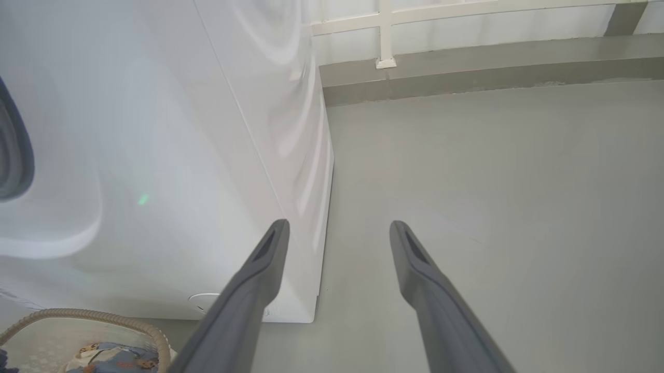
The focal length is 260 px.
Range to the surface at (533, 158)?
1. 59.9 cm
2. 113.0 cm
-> 1
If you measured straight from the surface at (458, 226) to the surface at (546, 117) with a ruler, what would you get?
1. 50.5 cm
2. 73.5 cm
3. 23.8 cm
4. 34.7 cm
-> 1
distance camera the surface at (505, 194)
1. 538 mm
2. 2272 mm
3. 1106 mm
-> 1
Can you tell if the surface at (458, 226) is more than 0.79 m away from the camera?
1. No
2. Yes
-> 1
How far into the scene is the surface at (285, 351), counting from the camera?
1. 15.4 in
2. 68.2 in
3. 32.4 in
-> 1
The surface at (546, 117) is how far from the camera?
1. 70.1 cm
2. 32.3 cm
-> 1
